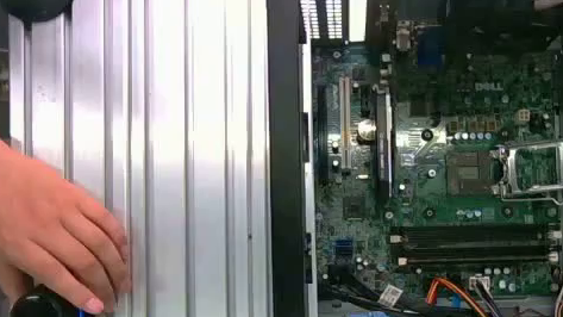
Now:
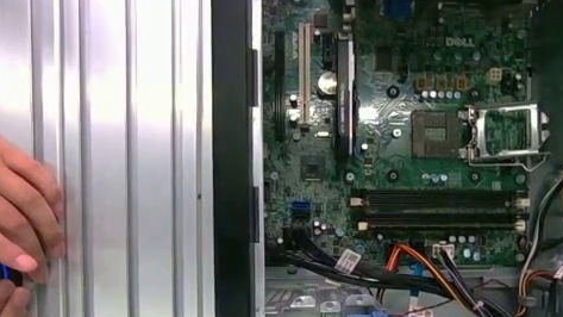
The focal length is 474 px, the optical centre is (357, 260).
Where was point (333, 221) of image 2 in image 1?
[374, 256]
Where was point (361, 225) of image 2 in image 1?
[400, 261]
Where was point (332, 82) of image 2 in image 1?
[371, 129]
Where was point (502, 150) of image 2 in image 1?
[533, 186]
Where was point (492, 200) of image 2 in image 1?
[524, 233]
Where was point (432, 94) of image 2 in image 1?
[464, 136]
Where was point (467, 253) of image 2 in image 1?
[502, 284]
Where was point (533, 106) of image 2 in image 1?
[561, 144]
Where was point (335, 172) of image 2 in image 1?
[375, 211]
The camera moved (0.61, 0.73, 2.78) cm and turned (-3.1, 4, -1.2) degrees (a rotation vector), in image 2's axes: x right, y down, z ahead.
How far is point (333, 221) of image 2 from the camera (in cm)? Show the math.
In image 1: (374, 256)
Lens distortion: small
Corrected for the turn = (374, 256) rotated by (3.1, -4, 1.2) degrees = (341, 230)
Parallax in y = 230 - 221 = 9 px, too small to triangulate
Depth by eye: about 41.8 cm
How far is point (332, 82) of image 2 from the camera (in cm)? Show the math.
In image 1: (371, 129)
Lens distortion: small
Corrected for the turn = (371, 129) rotated by (3.1, -4, 1.2) degrees = (341, 101)
Parallax in y = 101 - 82 = 19 px
Pixels from centre = 101 - 260 = -159 px
Depth = (focal length * move down - pixels from centre * move ahead) / parallax = (474 * 0.73 - (-159) * 2.78) / 19 = (346.02 - (-442.02)) / 19 = 788.04 / 19 = 41.5 cm
